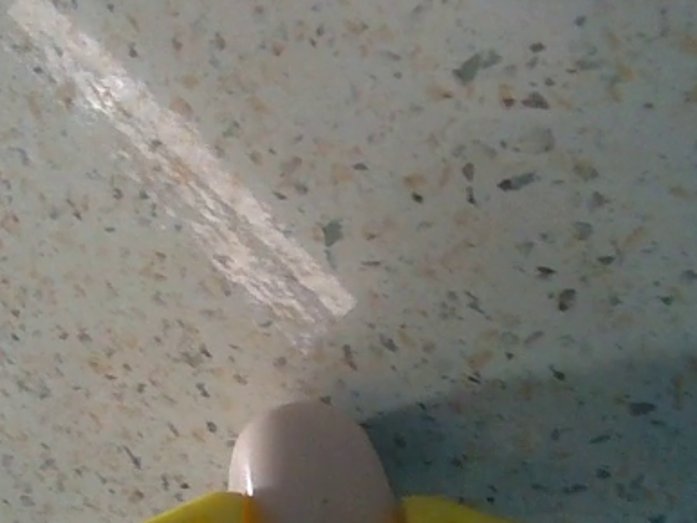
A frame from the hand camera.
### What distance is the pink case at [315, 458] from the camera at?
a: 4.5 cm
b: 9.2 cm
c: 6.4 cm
b

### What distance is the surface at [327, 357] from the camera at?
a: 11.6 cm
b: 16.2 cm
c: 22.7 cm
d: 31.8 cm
a

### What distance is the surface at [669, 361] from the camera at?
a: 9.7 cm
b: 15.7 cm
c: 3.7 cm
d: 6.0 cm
a

